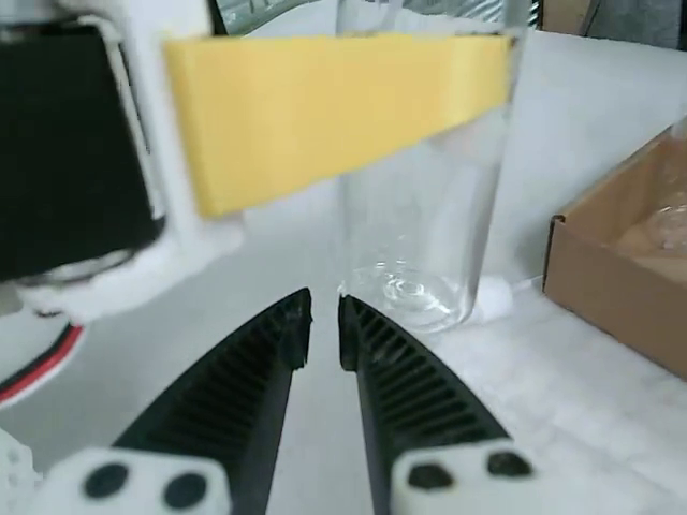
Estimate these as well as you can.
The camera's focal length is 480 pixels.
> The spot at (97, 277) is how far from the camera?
7.4 cm
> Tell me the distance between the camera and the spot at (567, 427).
21.2 cm
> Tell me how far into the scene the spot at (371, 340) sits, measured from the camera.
11.9 cm
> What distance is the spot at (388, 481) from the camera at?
8.1 cm
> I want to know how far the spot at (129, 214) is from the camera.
7.5 cm
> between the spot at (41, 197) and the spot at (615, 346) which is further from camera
the spot at (615, 346)
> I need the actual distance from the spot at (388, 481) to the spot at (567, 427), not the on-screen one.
16.3 cm
